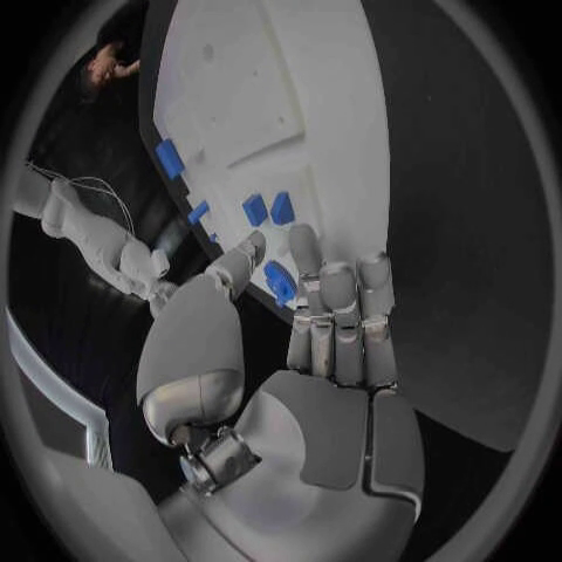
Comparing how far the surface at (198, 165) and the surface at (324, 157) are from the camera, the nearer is the surface at (324, 157).
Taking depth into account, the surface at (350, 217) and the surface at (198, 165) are 23.1 centimeters apart.
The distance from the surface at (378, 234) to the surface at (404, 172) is 4.1 centimeters.
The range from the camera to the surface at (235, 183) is 16.6 centimeters.
